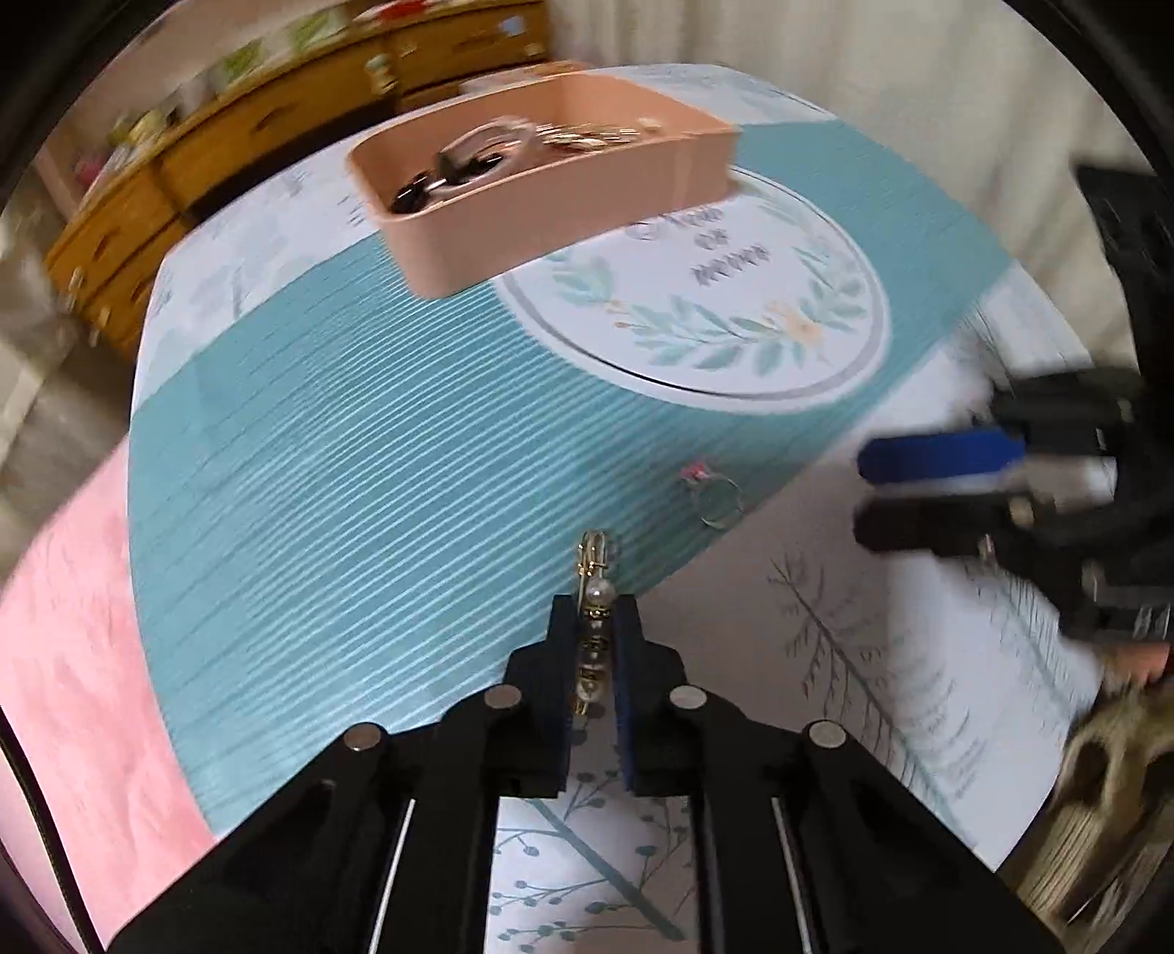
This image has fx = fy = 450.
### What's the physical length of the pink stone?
24 mm

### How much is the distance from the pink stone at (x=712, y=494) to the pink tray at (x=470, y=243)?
136 mm

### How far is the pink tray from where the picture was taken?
159 mm

